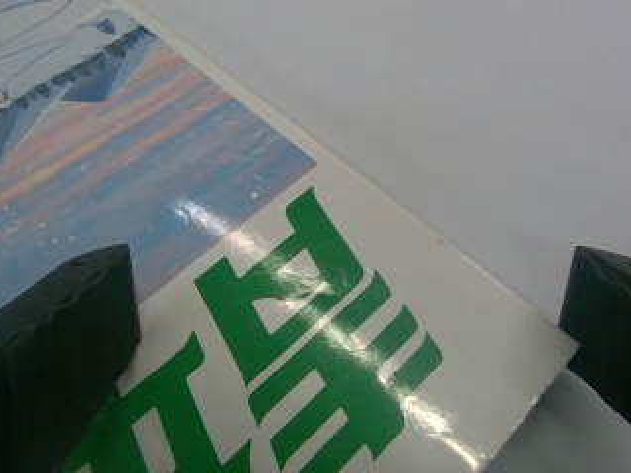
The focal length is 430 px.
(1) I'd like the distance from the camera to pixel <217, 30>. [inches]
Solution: approx. 6.9 inches
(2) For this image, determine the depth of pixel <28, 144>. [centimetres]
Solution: approx. 12.6 centimetres
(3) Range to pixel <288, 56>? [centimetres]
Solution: approx. 16.3 centimetres
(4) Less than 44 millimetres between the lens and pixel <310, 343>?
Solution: no
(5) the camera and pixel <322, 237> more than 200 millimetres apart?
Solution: no
